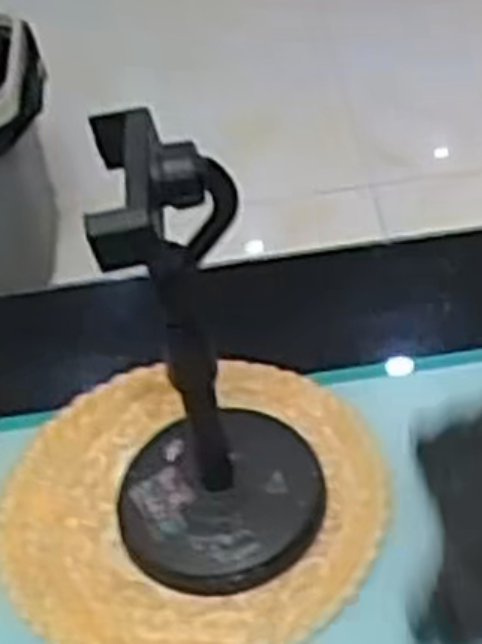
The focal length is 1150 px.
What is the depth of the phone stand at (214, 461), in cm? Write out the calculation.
Opposite edges: (150, 114), (205, 596)
Physical span: about 21.9 cm
Apparent span = sqrt((205 - 150)^2 + (596 - 114)^2) = 485 px
Depth = focal length * physical span / apparent span = 1150 * 21.9 / 485 = 51.9 cm
